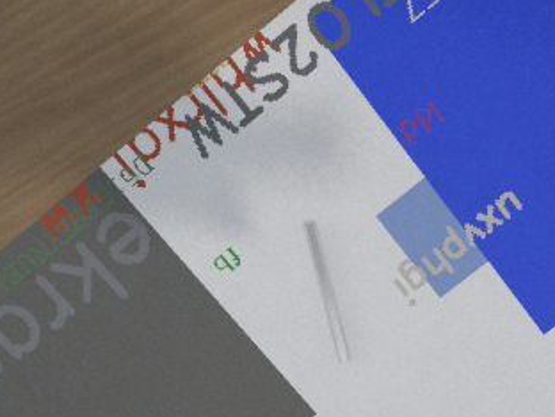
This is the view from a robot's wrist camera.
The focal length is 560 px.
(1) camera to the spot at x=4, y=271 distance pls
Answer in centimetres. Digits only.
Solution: 23.9
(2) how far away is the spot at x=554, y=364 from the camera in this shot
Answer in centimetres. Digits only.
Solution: 20.8
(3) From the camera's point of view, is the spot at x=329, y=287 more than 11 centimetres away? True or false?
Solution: True
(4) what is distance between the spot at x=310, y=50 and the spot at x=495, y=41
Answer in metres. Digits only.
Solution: 0.069
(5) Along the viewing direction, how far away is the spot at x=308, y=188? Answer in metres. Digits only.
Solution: 0.219
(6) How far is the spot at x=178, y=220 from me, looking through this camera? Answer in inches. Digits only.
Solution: 9.0
